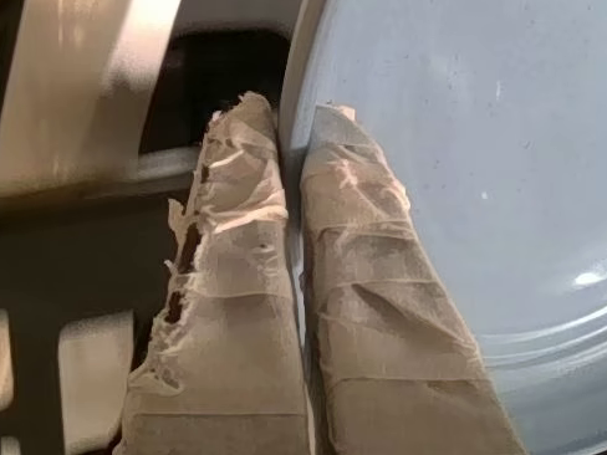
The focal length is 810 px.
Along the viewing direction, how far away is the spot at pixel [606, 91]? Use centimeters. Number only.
19.3

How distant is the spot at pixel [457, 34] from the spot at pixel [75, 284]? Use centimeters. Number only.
14.8

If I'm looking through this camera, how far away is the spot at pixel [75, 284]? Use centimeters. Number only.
25.4

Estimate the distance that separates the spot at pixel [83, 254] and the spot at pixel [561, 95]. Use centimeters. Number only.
14.8

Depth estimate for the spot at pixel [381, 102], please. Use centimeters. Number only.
16.2

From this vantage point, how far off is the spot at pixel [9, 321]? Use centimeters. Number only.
24.8

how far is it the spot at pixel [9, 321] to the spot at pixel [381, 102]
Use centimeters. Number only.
14.8

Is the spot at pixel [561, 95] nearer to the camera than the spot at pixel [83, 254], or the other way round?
spot at pixel [561, 95]

